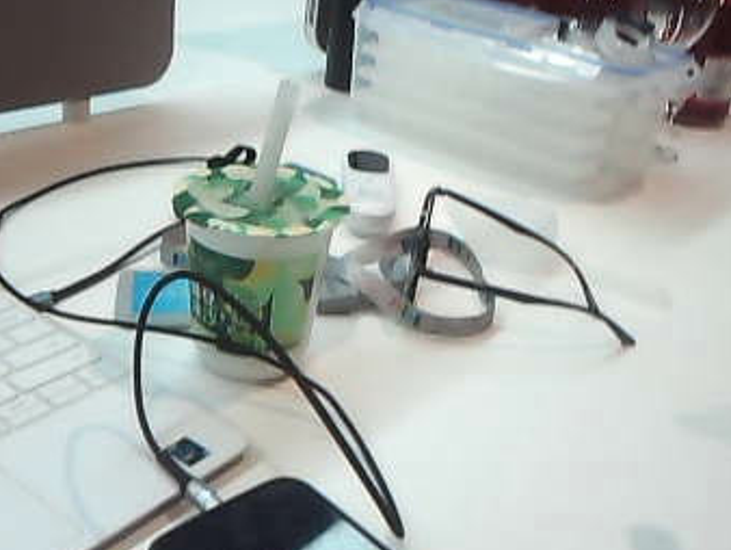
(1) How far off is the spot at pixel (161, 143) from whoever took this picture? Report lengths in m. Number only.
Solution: 0.823
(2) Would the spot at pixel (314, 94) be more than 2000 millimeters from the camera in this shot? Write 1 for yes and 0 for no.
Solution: 0
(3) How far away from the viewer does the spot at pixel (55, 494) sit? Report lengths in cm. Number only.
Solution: 41.5
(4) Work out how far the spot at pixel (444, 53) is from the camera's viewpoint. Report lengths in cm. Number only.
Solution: 84.9
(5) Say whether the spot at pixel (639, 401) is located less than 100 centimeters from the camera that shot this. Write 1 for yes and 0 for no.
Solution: 1
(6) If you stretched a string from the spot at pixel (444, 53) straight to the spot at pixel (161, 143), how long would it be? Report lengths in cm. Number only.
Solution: 25.7
